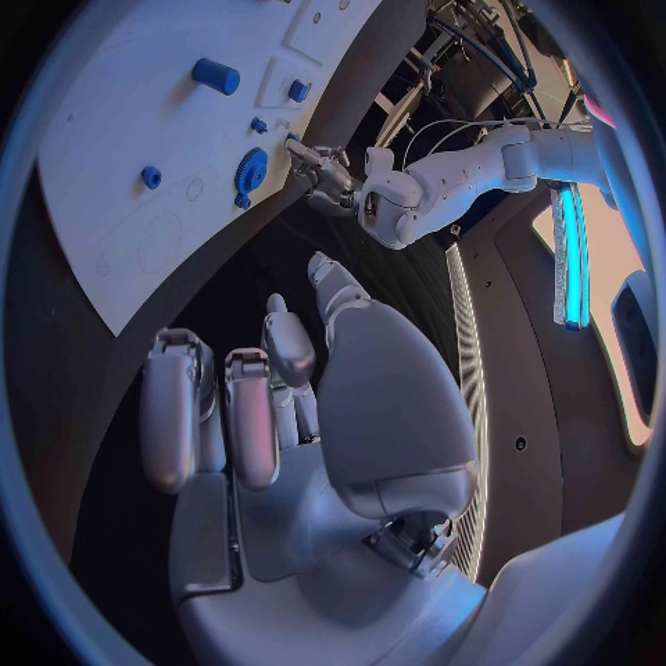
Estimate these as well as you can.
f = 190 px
Could you estimate how far the surface at (271, 149) is from the camera? A rough figure will do.
23 centimeters.
Tell me the distance between the surface at (312, 140) and the surface at (204, 226). A rough figure will do.
30 centimeters.
Report the depth value at the surface at (312, 140). A rough figure will do.
34 centimeters.
camera distance: the surface at (471, 310) less than the surface at (204, 226)? (yes/no)
No.
Looking at this photo, what's the depth of the surface at (289, 185)? A rough figure will do.
41 centimeters.
Tell me how far into the scene the surface at (235, 181) sits, measured from the camera. A rough figure will do.
21 centimeters.
